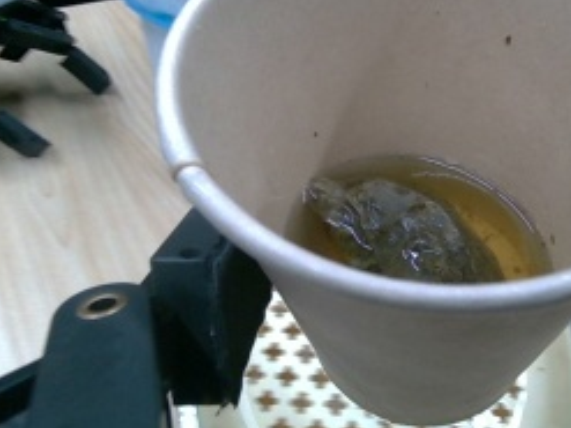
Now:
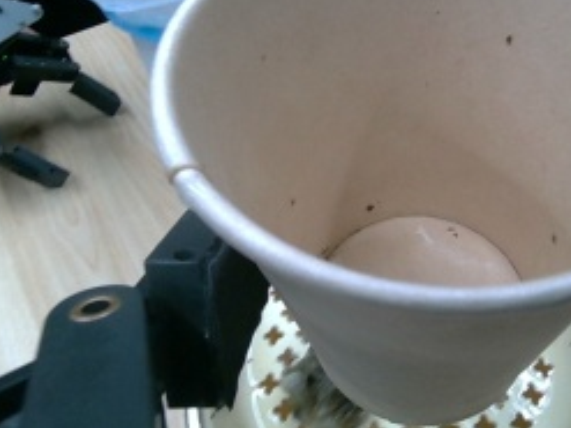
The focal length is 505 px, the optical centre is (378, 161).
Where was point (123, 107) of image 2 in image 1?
[112, 88]
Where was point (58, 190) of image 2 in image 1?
[35, 160]
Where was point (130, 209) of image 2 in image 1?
[108, 189]
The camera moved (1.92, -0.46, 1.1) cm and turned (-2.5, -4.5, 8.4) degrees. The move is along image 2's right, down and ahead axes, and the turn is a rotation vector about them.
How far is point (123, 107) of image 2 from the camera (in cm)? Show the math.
Same point in image 1: (112, 88)
Lens distortion: small
Corrected for the turn = (112, 88) rotated by (2.5, 4.5, -8.4) degrees = (150, 104)
Shift in x = 150 − 123 = 27 px
Pixels from centre = 150 − 378 = -228 px
Depth = (focal length × move right − pixels from centre × move ahead) ÷ shift = (505 × 1.92 − (-228) × 1.1) ÷ 27 = (969.6 − (-250.8)) ÷ 27 = 1220.4 ÷ 27 = 45.2 cm
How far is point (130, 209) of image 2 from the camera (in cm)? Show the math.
Same point in image 1: (108, 189)
Lens distortion: small
Corrected for the turn = (108, 189) rotated by (2.5, 4.5, -8.4) degrees = (163, 201)
Shift in x = 163 − 130 = 33 px
Pixels from centre = 163 − 378 = -215 px
Depth = (focal length × move right − pixels from centre × move ahead) ÷ shift = (505 × 1.92 − (-215) × 1.1) ÷ 33 = (969.6 − (-236.5)) ÷ 33 = 1206.1 ÷ 33 = 36.5 cm
